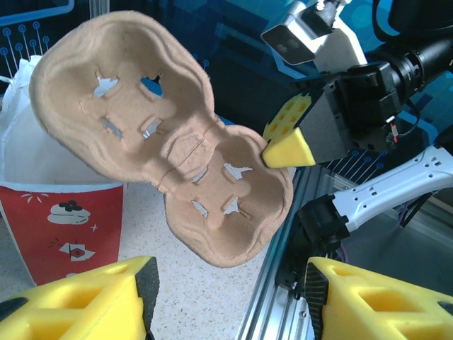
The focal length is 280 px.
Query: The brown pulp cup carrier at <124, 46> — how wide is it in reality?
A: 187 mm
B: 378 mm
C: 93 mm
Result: C
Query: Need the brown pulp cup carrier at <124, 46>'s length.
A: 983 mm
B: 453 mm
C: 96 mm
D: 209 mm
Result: D
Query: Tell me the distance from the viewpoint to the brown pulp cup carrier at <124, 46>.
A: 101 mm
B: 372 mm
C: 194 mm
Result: C
